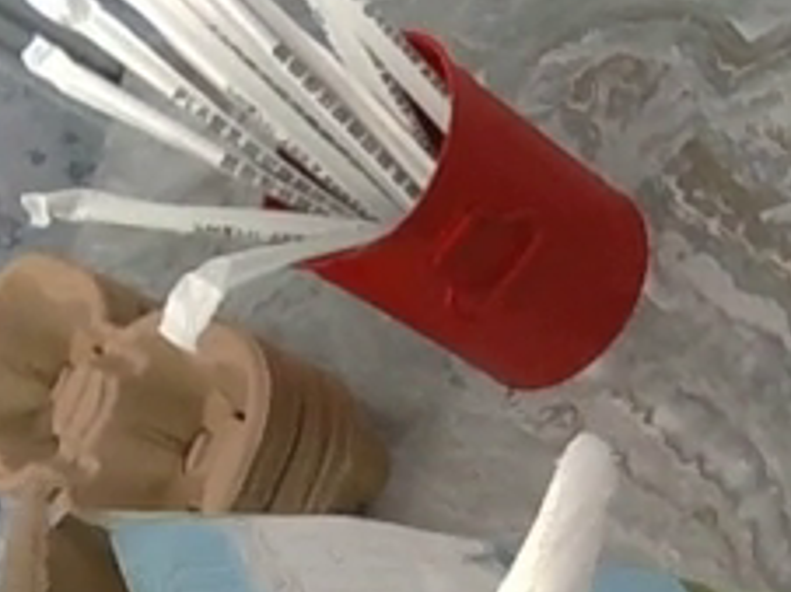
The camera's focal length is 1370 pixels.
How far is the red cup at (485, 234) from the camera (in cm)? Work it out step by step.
Real size ≈ 8.3 cm
Edge pixels: (427, 334), (544, 135)
Apparent size = √((544 − 427)² + (334 − 135)²) = 231 px
Depth = focal length × real size / apparent size = 1370 × 8.3 / 231 = 49.2 cm
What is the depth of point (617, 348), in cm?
52.9
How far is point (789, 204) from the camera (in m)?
0.495
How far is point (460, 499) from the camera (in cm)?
56.1
